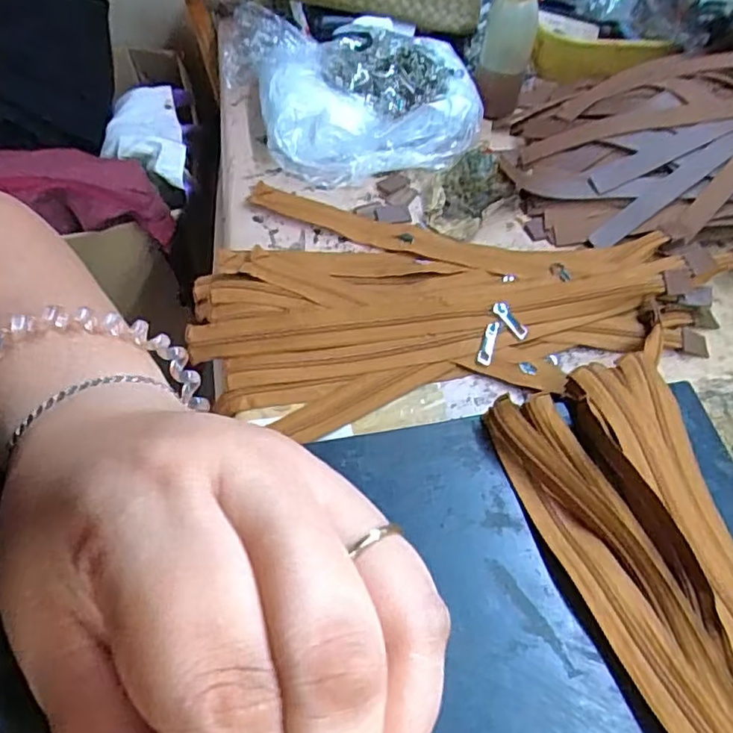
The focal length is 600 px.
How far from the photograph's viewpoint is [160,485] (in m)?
0.112

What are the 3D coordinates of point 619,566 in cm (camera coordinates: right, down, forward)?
(14.7, 11.6, 34.8)

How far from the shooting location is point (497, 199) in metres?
0.546

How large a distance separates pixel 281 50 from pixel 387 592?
0.592 metres

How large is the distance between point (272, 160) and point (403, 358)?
0.819 ft

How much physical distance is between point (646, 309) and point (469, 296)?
0.140 metres

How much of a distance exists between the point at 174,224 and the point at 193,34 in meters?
0.263

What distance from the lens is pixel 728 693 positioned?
0.989ft

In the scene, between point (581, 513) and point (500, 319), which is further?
point (500, 319)

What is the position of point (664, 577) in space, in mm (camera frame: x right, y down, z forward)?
(169, 120, 340)

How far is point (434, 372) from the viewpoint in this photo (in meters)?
0.453

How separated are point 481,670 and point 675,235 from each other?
0.378m

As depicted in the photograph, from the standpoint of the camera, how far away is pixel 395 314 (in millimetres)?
469

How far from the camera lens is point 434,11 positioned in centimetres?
61.1

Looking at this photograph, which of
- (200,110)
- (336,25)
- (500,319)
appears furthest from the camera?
(200,110)

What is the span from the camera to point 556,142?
564 mm

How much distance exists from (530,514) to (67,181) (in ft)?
1.835

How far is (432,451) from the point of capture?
0.397 meters

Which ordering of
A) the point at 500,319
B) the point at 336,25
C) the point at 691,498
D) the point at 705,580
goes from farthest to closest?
the point at 336,25 > the point at 500,319 > the point at 691,498 > the point at 705,580

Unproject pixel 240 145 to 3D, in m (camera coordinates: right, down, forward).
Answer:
(-0.124, -0.218, 0.591)

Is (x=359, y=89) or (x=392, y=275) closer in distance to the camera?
(x=392, y=275)

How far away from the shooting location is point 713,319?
1.612 feet

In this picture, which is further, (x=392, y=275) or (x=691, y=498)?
(x=392, y=275)
